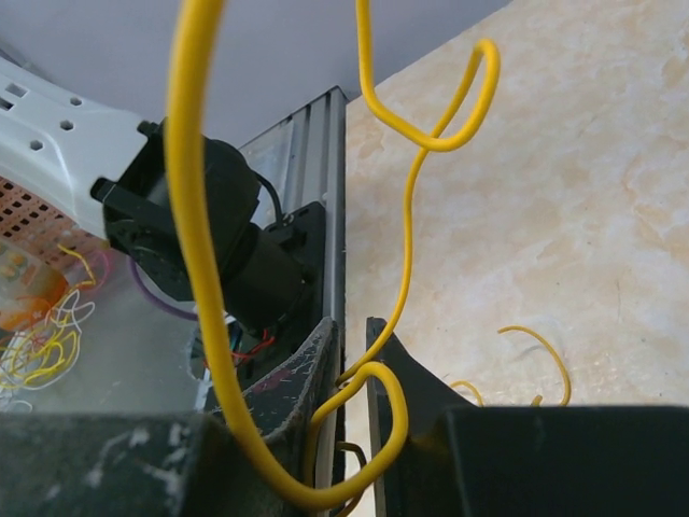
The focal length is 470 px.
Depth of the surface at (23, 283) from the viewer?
It's 619 mm away.
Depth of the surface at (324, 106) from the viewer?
It's 555 mm away.
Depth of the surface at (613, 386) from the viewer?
It's 199 mm away.
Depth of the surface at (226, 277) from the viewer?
It's 308 mm away.
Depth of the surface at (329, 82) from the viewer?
It's 562 mm away.
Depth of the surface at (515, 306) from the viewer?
It's 251 mm away.
